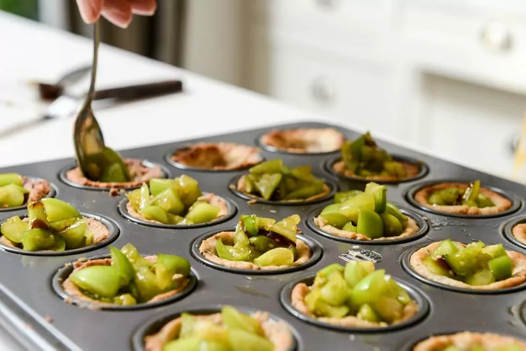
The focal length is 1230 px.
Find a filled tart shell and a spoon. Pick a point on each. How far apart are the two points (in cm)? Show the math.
Filled tart shell: at (347, 319), depth: about 57.5 cm
Spoon: at (91, 130), depth: about 79.8 cm
Difference across the image: about 17.8 cm
Depth difference = 79.8 - 57.5 = 22.3 cm
Straight-line distance = sqrt(difference across the image^2 + depth difference^2) = sqrt(17.8^2 + 22.3^2) = 28.5 cm
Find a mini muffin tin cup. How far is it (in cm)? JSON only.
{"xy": [346, 328], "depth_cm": 56.5}
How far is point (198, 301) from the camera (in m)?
0.60
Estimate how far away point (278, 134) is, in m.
0.90
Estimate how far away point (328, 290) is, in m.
0.59
